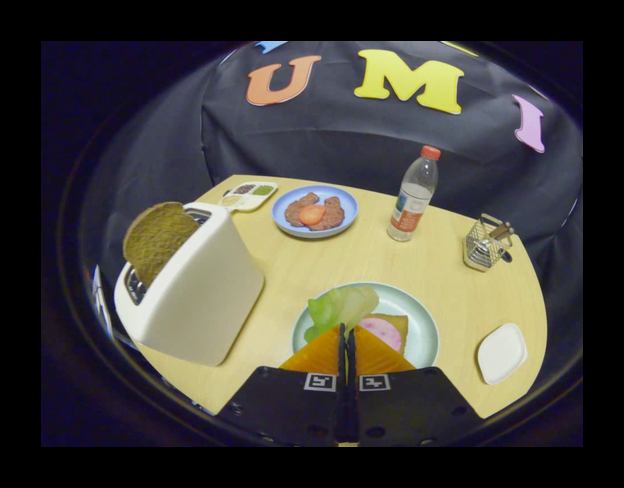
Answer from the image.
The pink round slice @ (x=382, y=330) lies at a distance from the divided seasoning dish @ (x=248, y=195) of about 51.2cm.
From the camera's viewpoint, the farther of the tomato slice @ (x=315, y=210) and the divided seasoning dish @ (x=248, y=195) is the divided seasoning dish.
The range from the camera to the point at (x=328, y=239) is 38.4cm.
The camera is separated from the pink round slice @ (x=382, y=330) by 19.9cm.
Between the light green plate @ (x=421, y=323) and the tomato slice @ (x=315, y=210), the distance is 33.7cm.
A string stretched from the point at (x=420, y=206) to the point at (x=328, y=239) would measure 20.2cm.
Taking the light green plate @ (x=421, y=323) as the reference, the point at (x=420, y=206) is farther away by 8.0cm.
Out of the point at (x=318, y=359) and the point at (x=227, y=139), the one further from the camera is the point at (x=227, y=139).
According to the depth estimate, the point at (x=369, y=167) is 58.1cm from the camera.
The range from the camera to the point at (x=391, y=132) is 45.6cm.
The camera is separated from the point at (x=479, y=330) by 17.5cm.
